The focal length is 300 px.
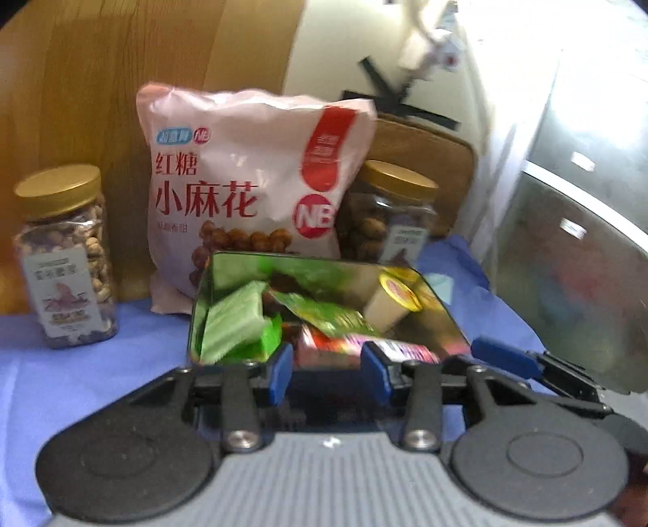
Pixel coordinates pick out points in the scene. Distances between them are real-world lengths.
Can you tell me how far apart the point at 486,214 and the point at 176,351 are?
0.552 metres

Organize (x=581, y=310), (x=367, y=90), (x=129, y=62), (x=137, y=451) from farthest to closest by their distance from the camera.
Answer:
(x=581, y=310) > (x=367, y=90) > (x=129, y=62) > (x=137, y=451)

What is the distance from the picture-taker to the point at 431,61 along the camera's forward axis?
28.3 centimetres

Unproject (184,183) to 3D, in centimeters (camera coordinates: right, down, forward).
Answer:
(-12.7, -8.1, 23.0)

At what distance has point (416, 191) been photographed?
1.036ft

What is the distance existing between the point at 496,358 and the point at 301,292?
183 mm

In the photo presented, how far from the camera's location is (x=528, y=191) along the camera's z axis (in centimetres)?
44.5

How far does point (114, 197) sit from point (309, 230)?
0.210 meters

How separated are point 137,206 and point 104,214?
2.03 inches

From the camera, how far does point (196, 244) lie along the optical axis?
25.6cm

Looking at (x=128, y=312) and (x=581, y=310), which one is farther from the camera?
(x=581, y=310)

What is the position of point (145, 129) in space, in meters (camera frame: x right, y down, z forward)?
(-0.168, -0.134, 0.209)

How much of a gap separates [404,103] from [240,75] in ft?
0.741

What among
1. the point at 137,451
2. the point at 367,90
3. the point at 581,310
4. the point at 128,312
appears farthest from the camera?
the point at 581,310

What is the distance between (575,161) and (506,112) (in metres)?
0.161

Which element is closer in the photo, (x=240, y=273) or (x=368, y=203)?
(x=240, y=273)

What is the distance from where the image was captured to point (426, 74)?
308 millimetres

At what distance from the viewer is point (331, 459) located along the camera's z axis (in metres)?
0.054

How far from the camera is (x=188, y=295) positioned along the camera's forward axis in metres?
0.289

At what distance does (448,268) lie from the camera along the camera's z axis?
0.476 m

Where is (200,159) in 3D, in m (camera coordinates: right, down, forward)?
(-0.110, -0.099, 0.223)

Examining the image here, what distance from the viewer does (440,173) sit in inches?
17.33

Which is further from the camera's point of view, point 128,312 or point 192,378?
point 128,312
